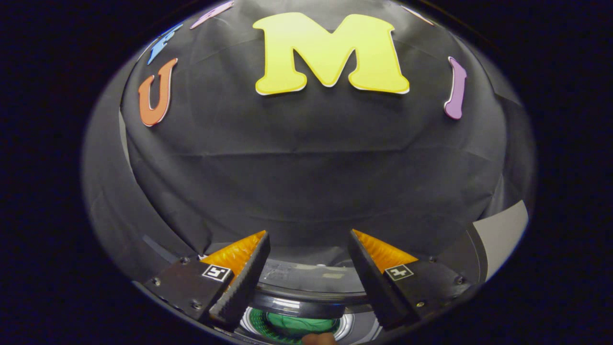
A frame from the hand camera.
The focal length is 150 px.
Tell me which of the surface at (x=248, y=90) and the surface at (x=299, y=230) is more distant from the lens.
The surface at (x=299, y=230)

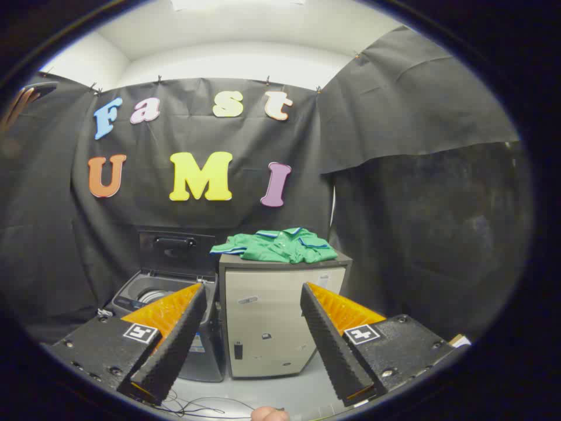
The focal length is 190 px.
Tell me which of the surface at (x=132, y=192) and the surface at (x=390, y=134) is more distant from the lens.
The surface at (x=132, y=192)

